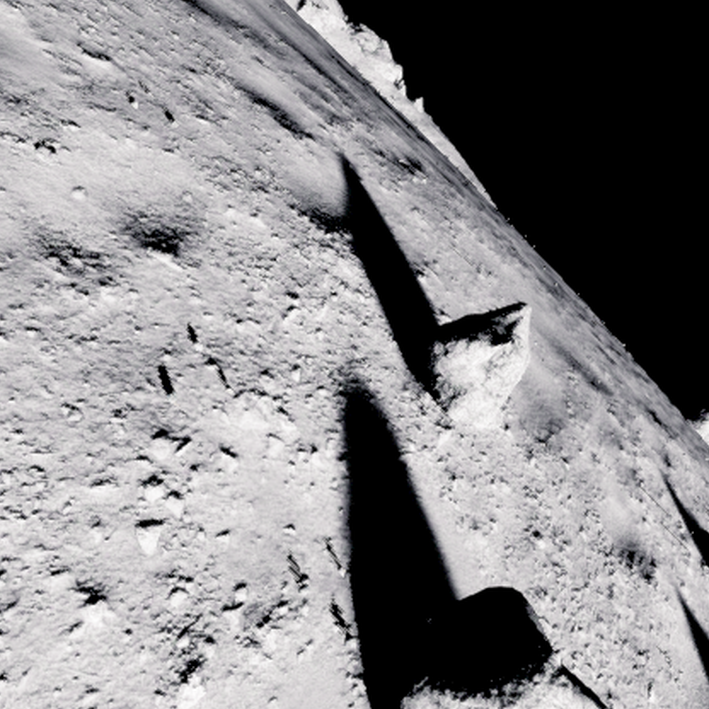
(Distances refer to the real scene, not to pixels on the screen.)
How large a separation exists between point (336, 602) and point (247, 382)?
871 millimetres

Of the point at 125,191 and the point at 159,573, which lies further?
the point at 125,191

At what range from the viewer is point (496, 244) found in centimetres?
649

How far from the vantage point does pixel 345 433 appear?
2399mm

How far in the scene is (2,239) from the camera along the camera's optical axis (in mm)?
1672

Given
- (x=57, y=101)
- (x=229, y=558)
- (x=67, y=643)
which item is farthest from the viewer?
(x=57, y=101)

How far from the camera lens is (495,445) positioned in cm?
338

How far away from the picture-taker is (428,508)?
2.58m

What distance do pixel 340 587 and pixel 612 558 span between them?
2.61 metres

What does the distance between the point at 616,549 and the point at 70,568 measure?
12.1ft

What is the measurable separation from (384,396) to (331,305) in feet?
1.76

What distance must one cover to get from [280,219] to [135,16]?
1.56 metres

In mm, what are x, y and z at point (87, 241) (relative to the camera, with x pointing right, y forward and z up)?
(-964, 1899, 409)

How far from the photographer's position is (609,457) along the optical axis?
479 cm

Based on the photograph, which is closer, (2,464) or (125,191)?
(2,464)

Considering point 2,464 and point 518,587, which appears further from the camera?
point 518,587

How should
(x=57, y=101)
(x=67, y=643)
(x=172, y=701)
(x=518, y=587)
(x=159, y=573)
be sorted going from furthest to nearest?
(x=518, y=587)
(x=57, y=101)
(x=159, y=573)
(x=172, y=701)
(x=67, y=643)

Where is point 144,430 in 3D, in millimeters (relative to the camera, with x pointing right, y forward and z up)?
(-685, 1727, -245)

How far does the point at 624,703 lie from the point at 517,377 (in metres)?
1.84

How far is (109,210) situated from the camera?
6.67ft

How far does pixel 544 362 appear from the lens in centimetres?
486

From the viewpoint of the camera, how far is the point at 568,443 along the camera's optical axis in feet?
14.0

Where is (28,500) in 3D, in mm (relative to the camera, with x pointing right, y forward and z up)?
(-871, 1400, -388)
